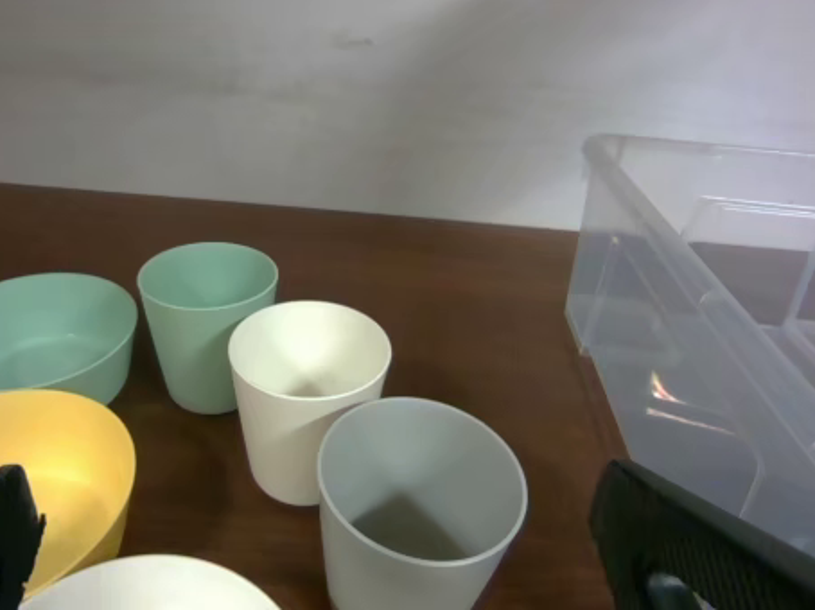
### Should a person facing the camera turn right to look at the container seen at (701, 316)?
No

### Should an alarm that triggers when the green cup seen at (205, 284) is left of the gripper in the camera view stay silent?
No

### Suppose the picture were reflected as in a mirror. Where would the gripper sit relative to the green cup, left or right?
Left

